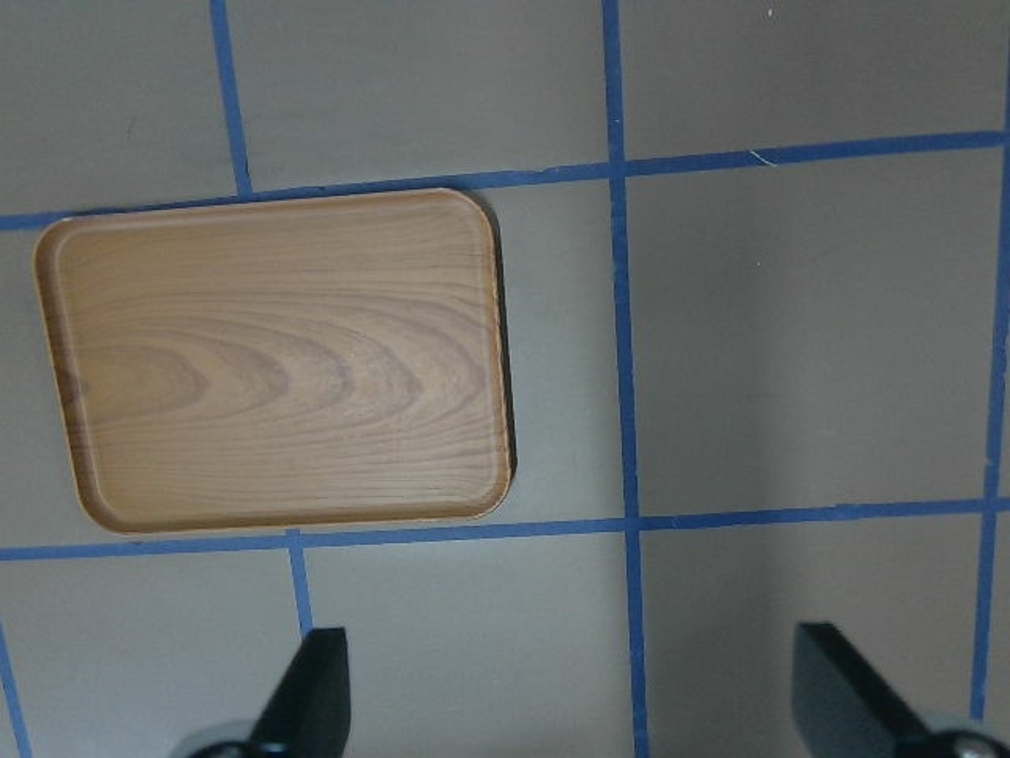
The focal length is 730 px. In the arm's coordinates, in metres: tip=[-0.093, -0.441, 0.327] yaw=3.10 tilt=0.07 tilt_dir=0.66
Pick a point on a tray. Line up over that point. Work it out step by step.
Tray: pixel (269, 362)
Going straight down, the gripper lands at: (556, 387)
Gap right in the picture ~ -0.197 m
Gap up in the picture ~ 0.020 m
Picture right, in the arm's axes = (cos(yaw), sin(yaw)) = (cos(3.10), sin(3.10)) = (-0.999, 0.042)
Picture up, in the arm's axes = (-sin(yaw), cos(yaw)) = (-0.042, -0.999)
Move = gap right * picture right + gap up * picture up = -0.197 * (-0.999, 0.042) + 0.020 * (-0.042, -0.999) = (0.196, -0.028) m
New position = tip + move = (-0.093, -0.441) + (0.196, -0.028) = (0.103, -0.469) m
Distance to move = sqrt(0.196**2 + (-0.028)**2) = 0.198 m
Lined up to begin with (within 0.02 m)? 0.198 >= 0.02, so no
